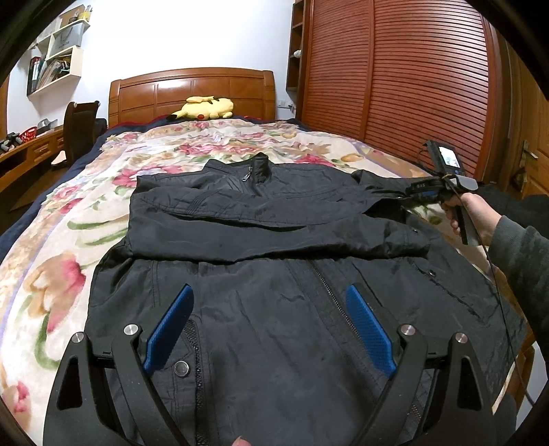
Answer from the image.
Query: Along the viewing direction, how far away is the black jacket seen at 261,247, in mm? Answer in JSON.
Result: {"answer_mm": 264}
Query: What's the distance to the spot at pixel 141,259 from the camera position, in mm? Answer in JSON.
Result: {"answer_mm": 223}
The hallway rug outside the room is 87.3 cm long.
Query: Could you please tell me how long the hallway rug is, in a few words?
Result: 87.3 cm
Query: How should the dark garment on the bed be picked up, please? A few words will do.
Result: Grip the fabric gently, avoiding the zips.
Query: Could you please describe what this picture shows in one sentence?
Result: A dark jacket is spread out on a bed with a floral sheet in a bedroom, with a gripper in the foreground and a person's hand holding a black device at the right.
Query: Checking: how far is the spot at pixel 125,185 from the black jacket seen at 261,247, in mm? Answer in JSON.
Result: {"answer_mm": 400}
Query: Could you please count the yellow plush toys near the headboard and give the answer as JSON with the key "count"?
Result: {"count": 1}
